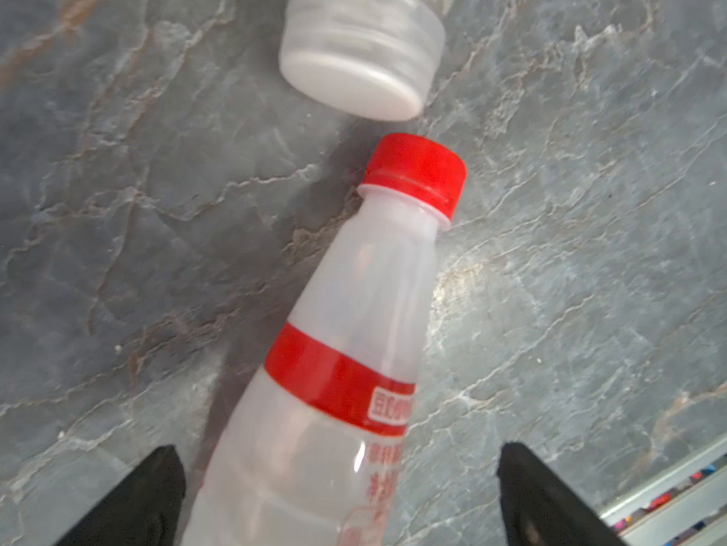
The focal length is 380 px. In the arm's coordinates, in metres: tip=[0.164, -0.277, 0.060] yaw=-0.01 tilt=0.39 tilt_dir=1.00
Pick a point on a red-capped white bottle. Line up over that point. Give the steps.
Red-capped white bottle: pixel (286, 527)
Spot straight below the gripper: (329, 473)
Error right in the image ≈ -0.011 m
Error up in the image ≈ -0.010 m
Image right, in the arm's axes = (cos(yaw), sin(yaw)) = (cos(-0.01), sin(-0.01)) = (1.000, -0.010)
Image up, in the arm's axes = (-sin(yaw), cos(yaw)) = (0.010, 1.000)
Move = error right · image right + error up · image up = -0.011 · (1.000, -0.010) + (-0.010) · (0.010, 1.000) = (-0.011, -0.010) m
Target = tip + move = (0.164, -0.277) + (-0.011, -0.010) = (0.153, -0.287) m
Length of the move = √((-0.011)² + (-0.010)²) = 0.015 m
Already lined up (within 0.02 m)? 0.015 < 0.02, so yes
